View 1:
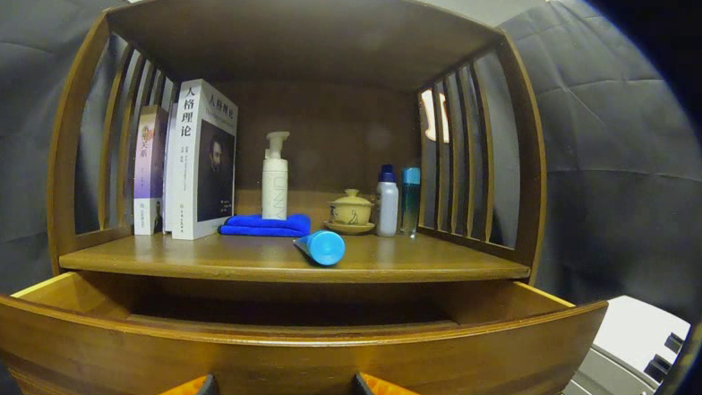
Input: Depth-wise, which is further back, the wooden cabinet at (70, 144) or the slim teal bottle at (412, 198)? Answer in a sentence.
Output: I think the slim teal bottle.
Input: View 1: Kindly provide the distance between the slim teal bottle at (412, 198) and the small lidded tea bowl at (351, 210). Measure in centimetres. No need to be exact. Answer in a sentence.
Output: It comes to 13 centimeters.
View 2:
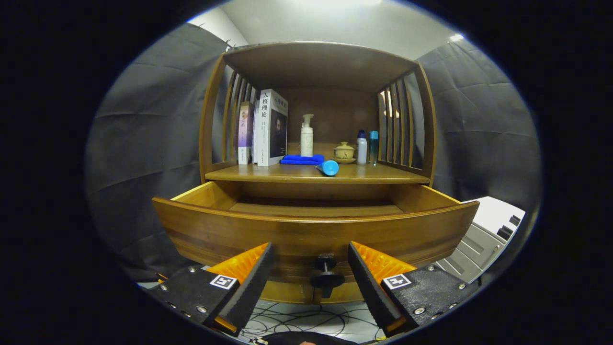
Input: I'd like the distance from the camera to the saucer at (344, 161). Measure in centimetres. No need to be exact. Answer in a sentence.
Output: The camera is 52 centimeters from the saucer at (344, 161).
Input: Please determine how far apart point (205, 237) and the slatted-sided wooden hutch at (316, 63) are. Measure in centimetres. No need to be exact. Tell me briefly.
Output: Around 55 centimeters, point to point.
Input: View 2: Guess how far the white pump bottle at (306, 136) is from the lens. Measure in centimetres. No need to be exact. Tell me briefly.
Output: Looks like 52 centimeters.
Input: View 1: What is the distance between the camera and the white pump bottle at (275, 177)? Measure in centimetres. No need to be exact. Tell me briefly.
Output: Roughly 48 centimeters from the viewpoint.
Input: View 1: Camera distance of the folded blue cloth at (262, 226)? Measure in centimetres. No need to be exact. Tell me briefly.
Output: Depth: 43 centimeters.
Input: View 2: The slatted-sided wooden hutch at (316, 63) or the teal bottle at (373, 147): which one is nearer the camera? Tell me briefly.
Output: Closer: the slatted-sided wooden hutch
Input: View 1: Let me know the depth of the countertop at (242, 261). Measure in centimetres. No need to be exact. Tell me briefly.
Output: About 25 centimeters.
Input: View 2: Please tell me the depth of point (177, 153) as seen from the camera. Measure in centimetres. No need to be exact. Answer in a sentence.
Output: That's 67 centimeters.
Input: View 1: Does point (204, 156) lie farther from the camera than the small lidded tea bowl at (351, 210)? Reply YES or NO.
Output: NO
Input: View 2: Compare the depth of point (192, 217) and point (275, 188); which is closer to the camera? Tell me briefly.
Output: point (192, 217)
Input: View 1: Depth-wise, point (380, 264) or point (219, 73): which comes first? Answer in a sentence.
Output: It's point (380, 264).
